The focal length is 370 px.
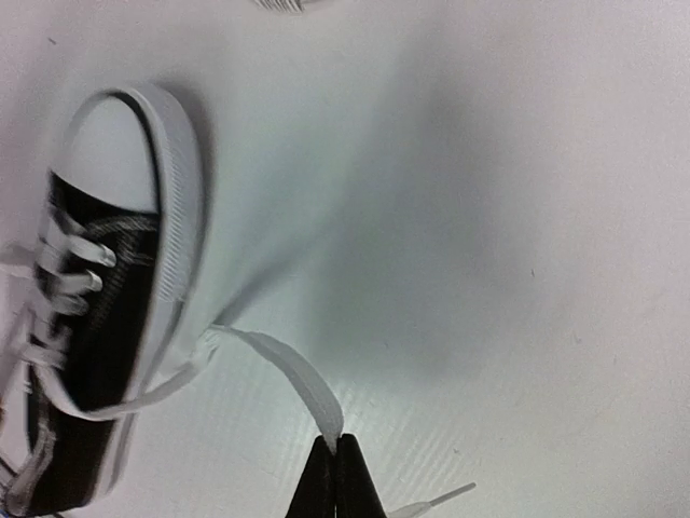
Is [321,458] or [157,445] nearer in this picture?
[321,458]

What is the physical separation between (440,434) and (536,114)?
154mm

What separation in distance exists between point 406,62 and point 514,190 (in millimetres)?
76

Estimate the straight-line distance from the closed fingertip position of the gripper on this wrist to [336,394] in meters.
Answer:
0.069

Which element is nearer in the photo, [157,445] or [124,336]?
[124,336]

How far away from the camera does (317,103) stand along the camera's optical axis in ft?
0.524

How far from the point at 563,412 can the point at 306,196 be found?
160 millimetres

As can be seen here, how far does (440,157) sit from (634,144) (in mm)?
105

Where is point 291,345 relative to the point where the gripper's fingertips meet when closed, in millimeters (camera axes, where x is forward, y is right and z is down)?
(70, -23, -12)

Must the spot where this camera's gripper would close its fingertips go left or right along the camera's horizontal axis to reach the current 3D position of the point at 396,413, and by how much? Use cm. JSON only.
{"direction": "right", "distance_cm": 2.4}

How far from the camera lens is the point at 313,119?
0.160 metres

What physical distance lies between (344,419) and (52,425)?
0.147 metres

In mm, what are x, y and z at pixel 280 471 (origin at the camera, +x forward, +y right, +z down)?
(167, -29, 107)

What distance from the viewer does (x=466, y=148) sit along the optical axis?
151mm

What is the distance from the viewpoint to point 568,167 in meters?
0.144

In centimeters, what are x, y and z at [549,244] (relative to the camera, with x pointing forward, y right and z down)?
(14.7, 9.4, -0.7)

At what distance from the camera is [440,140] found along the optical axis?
6.01 inches

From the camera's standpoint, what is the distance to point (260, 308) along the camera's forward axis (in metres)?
0.166

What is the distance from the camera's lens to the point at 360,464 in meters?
0.077

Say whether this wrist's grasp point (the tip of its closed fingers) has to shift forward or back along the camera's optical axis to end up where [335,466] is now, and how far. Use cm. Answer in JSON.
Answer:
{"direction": "back", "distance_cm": 1.7}

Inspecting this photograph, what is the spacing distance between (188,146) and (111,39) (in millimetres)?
120

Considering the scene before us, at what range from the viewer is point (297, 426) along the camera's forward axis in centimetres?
16.5

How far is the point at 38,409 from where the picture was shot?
5.13 inches

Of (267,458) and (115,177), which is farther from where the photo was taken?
(267,458)

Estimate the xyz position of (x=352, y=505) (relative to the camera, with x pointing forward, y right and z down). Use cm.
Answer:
(6.2, 0.3, 4.8)
